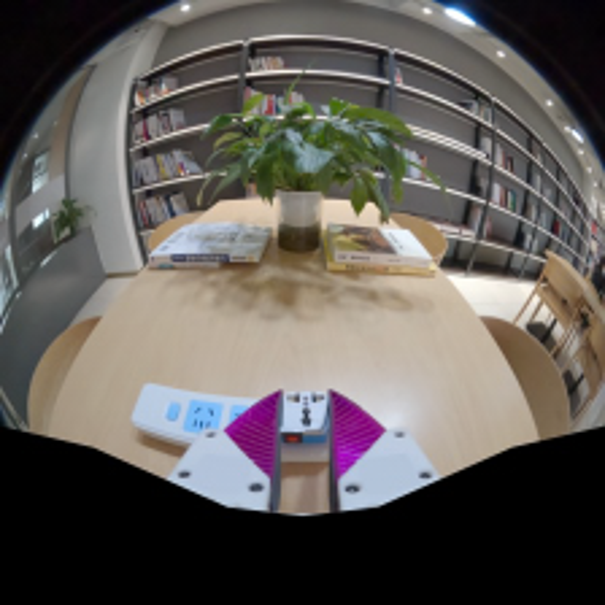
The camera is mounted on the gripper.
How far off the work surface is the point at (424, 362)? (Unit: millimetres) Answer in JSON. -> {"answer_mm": 0}
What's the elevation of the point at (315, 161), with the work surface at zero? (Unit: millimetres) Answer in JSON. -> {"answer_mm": 202}
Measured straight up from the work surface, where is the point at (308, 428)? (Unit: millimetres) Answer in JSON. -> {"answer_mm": 61}
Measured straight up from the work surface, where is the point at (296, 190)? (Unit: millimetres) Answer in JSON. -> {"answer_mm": 136}
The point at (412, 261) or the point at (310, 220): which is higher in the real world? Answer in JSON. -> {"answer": "point at (310, 220)"}
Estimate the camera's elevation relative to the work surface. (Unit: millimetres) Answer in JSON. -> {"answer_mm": 219}
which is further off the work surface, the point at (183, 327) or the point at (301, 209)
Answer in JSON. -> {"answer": "point at (301, 209)"}
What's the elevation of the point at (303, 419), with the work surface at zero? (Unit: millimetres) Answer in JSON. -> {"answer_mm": 60}
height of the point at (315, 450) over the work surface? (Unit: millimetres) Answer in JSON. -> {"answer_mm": 30}
